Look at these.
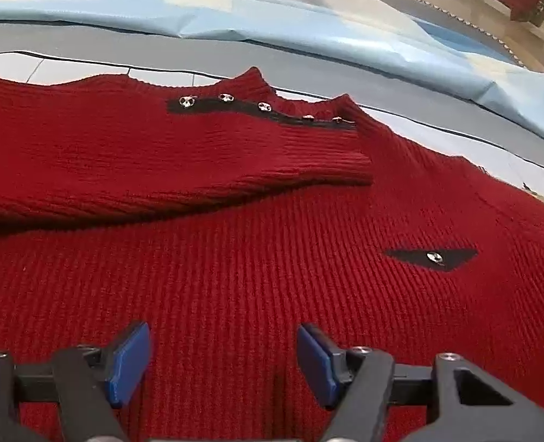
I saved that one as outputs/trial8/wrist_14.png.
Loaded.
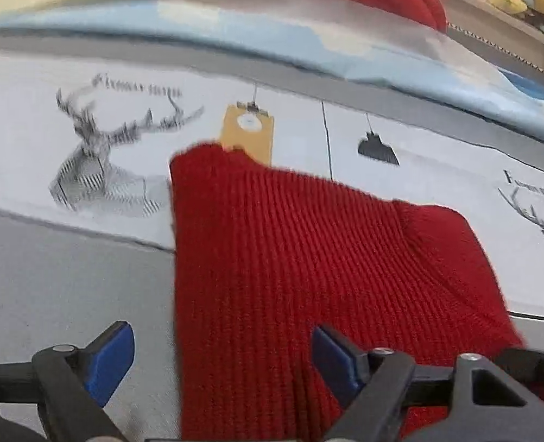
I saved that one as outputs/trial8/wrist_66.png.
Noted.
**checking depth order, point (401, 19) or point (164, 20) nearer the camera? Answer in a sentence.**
Comparing how far point (401, 19) and point (164, 20) are from the camera, the nearer is point (164, 20).

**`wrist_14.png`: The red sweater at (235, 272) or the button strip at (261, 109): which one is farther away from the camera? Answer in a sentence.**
Between the red sweater at (235, 272) and the button strip at (261, 109), the greater distance from the camera belongs to the button strip.

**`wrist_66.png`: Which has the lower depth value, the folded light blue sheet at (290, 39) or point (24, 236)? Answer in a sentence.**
In the comparison between the folded light blue sheet at (290, 39) and point (24, 236), the closer to the camera is point (24, 236).

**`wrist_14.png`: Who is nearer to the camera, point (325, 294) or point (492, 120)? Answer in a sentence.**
When point (325, 294) and point (492, 120) are compared by distance to the camera, the closer is point (325, 294).

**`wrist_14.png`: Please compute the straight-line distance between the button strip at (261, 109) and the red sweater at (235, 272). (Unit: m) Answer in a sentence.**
The Euclidean distance from the button strip at (261, 109) to the red sweater at (235, 272) measures 0.179 m.

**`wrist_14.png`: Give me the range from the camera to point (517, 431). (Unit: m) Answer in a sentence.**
The camera sees point (517, 431) at a depth of 0.060 m.

